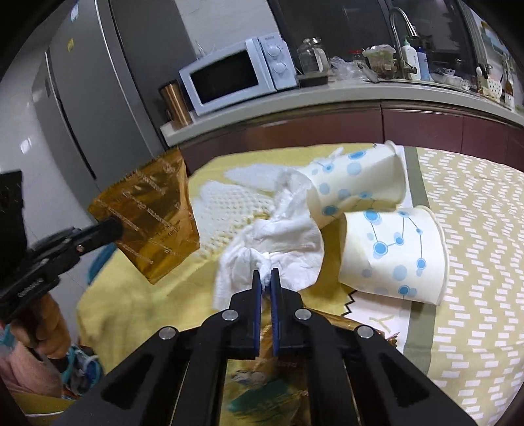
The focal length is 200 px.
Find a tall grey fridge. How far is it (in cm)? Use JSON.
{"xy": [117, 104], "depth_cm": 48.7}
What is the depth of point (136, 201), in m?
0.137
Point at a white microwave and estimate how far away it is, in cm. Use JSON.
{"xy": [255, 67], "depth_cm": 59.2}
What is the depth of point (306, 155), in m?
0.332
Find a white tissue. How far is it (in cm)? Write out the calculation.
Location: (288, 243)
Edge pixels: (242, 229), (315, 281)
Size in the image = sqrt((315 - 242)**2 + (281 - 229)**2) = 90 px
Real size ~ 6.7 cm
Depth = focal length * real size / size in the image = 200 * 6.7 / 90 = 14.9 cm
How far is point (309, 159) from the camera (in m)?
0.318
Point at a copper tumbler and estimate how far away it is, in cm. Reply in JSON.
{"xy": [172, 93], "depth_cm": 58.4}
